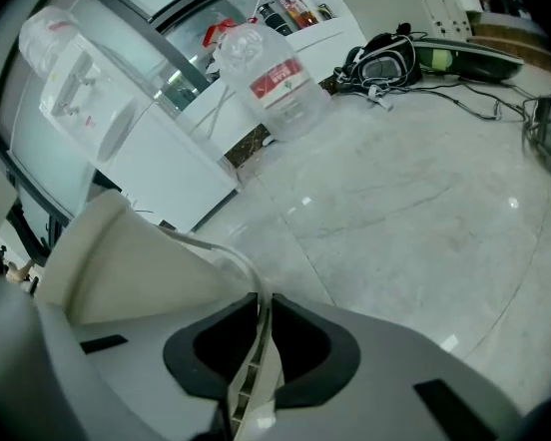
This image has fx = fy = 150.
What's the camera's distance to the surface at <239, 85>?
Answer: Approximately 16.2 in.
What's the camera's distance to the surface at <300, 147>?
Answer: Approximately 18.5 in.
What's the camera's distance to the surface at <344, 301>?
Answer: Approximately 6.4 in.
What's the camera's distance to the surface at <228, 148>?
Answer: Approximately 26.6 in.
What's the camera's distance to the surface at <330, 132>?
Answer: Approximately 16.5 in.
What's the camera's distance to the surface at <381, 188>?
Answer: Approximately 8.6 in.
